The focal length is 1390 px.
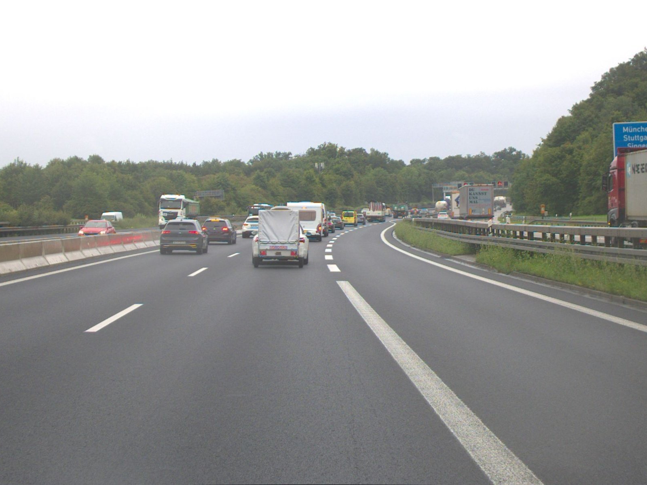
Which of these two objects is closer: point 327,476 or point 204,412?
point 327,476

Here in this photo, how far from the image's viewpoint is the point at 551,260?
36953mm

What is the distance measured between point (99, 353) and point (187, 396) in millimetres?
3934

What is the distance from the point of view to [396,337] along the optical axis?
58.6 ft

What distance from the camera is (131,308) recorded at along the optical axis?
23199mm

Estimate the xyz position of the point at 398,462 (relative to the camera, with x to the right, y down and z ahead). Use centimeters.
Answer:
(48, 139, 881)

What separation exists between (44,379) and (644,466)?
630 centimetres

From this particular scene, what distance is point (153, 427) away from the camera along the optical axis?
1007 centimetres

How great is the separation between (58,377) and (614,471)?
6221mm

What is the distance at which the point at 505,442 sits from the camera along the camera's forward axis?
956 centimetres

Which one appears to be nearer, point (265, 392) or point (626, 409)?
point (626, 409)

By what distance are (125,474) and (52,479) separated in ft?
1.45

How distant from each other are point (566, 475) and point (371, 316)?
13.3m

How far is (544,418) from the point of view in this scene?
10.6m

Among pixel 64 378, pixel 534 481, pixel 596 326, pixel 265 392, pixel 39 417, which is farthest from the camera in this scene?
pixel 596 326

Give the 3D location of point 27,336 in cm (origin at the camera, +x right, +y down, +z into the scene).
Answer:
(-380, 120, 1773)

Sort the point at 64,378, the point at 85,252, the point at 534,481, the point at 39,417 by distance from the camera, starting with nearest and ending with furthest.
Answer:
the point at 534,481, the point at 39,417, the point at 64,378, the point at 85,252

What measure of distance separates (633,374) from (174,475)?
6711 mm

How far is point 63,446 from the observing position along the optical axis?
9.26 meters

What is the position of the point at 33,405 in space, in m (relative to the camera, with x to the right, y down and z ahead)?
(-2.35, 1.31, 11.22)

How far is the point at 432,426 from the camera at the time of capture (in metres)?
10.3

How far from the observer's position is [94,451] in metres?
9.04

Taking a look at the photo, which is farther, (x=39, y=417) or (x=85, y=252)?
(x=85, y=252)
